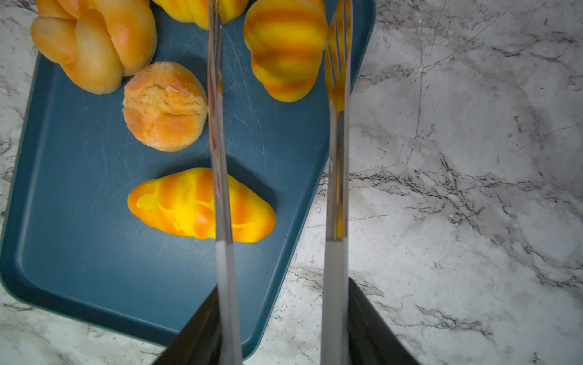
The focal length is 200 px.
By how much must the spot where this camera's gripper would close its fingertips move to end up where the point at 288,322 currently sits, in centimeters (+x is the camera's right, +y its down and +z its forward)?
(0.4, 10.2, 13.5)

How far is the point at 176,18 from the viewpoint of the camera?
17.3 centimetres

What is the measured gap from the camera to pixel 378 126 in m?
0.209

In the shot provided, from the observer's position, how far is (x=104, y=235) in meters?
0.206

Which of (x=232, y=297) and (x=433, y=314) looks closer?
(x=232, y=297)

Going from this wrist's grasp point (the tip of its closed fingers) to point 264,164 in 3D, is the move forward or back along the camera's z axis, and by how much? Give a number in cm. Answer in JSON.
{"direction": "forward", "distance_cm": 10.8}

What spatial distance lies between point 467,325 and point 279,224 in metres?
0.249

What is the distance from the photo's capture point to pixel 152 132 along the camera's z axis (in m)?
0.163

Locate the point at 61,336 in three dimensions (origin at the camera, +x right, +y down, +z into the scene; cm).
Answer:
(-24.3, 16.3, 22.3)

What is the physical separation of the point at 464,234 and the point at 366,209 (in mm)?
115

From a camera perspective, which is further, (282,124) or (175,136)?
(282,124)

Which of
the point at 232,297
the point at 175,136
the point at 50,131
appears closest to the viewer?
the point at 232,297

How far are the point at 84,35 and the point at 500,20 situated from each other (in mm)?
370

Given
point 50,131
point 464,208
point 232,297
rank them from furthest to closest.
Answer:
point 464,208 → point 50,131 → point 232,297

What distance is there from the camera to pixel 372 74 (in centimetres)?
20.3

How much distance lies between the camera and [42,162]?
19.6cm

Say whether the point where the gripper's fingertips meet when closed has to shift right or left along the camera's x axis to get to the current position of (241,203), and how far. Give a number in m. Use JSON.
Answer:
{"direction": "left", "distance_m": 0.038}

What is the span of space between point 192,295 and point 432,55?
13.25 inches

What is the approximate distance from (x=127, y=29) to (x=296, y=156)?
6.56 inches

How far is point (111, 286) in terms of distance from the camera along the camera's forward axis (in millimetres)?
213

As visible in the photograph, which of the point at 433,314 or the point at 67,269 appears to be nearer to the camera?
the point at 67,269

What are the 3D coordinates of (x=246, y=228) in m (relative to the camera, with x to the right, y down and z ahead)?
(-0.033, 0.041, 0.178)

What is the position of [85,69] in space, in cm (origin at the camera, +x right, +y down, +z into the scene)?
(-15.6, -7.9, 16.0)

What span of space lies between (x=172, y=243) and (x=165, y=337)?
0.097 meters

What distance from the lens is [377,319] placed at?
7.1cm

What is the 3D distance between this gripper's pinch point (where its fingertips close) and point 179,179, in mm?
127

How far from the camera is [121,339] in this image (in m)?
0.226
